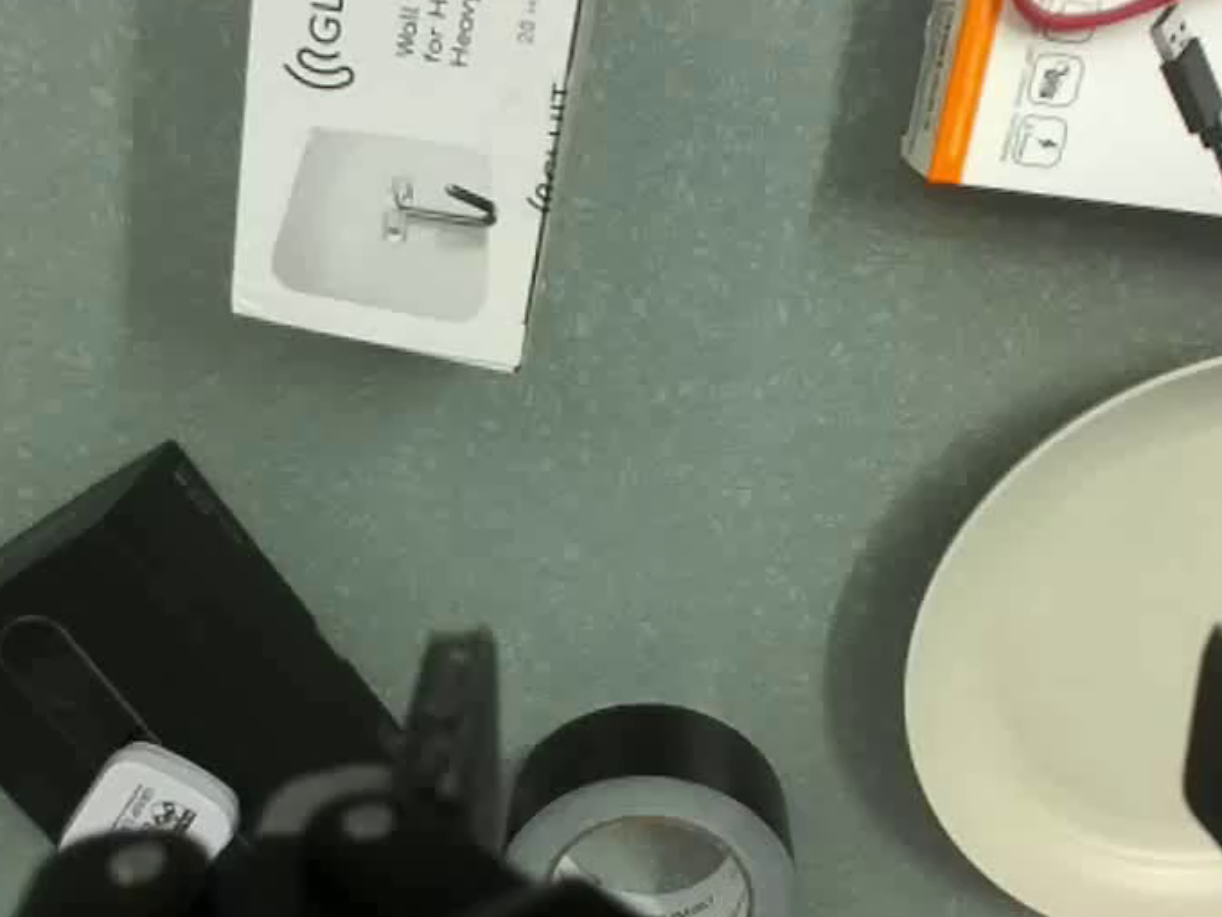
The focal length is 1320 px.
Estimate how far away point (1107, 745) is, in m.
0.53
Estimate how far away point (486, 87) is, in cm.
35.9
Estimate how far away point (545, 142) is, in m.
0.36
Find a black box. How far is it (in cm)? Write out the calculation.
Position in the image: (126, 633)
Endpoints: (11, 795), (283, 580)
Size in the image = sqrt((283 - 11)**2 + (795 - 580)**2) = 347 px
Actual size ~ 12.2 cm
Depth = focal length * actual size / size in the image = 1320 * 12.2 / 347 = 46.4 cm
